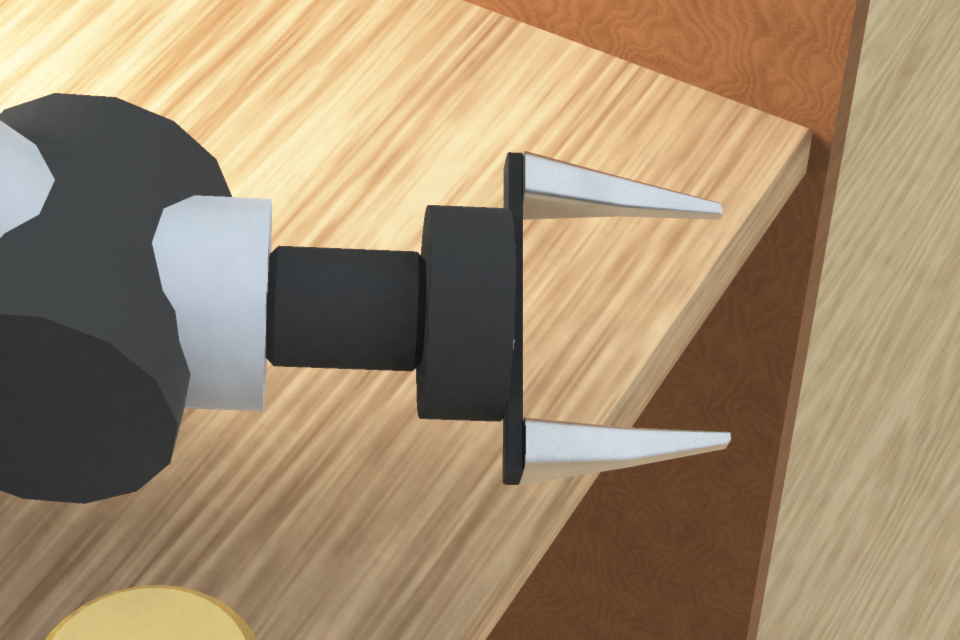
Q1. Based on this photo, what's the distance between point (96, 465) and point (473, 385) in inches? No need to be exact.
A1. Approximately 5 inches.

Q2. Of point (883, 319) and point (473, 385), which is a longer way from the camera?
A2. Point (883, 319).

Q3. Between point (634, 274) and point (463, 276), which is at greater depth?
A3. Point (634, 274).

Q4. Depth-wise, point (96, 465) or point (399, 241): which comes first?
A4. Point (96, 465).

